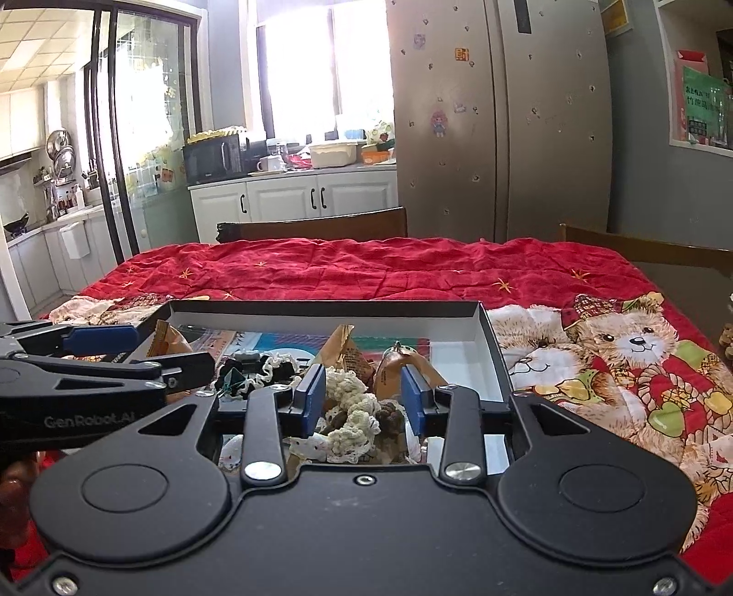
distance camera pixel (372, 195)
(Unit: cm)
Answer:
Pixel (372, 195) sits about 171.5 centimeters away.
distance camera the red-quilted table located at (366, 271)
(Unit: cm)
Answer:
The red-quilted table located at (366, 271) sits about 45.5 centimeters away.
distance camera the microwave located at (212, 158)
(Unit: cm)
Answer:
The microwave located at (212, 158) sits about 184.7 centimeters away.
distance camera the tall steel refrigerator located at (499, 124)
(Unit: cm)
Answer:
The tall steel refrigerator located at (499, 124) sits about 112.4 centimeters away.
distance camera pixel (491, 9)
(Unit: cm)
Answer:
Pixel (491, 9) sits about 91.8 centimeters away.
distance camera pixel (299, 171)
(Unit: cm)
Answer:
Pixel (299, 171) sits about 176.3 centimeters away.
